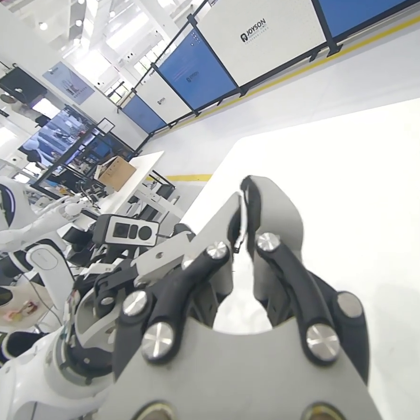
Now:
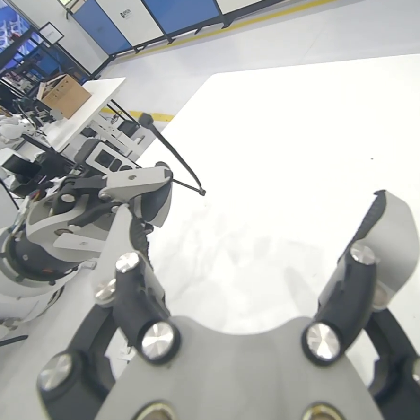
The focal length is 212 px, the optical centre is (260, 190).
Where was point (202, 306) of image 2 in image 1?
hidden
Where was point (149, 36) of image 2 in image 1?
[180, 113]
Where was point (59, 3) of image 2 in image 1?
[112, 102]
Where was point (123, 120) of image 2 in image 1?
[160, 185]
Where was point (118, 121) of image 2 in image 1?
[156, 186]
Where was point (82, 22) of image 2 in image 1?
[128, 113]
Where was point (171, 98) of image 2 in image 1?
[200, 160]
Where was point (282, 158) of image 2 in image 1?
[320, 210]
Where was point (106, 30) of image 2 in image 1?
[147, 115]
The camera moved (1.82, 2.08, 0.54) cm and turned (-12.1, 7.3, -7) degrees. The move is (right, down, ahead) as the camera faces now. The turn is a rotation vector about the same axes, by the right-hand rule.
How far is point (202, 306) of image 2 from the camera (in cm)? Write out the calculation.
Match in image 1: hidden, so can't triangulate
Depth by eye ≈ 29.6 cm
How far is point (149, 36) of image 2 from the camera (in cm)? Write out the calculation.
Match in image 1: (180, 113)
Lens distortion: small
With the camera's turn undone = (180, 113) rotated by (12.1, -7.3, 7) degrees = (151, 37)
Disparity in x = 151 − 149 = 2 px, too small to triangulate
Depth by eye ≈ 337.4 cm
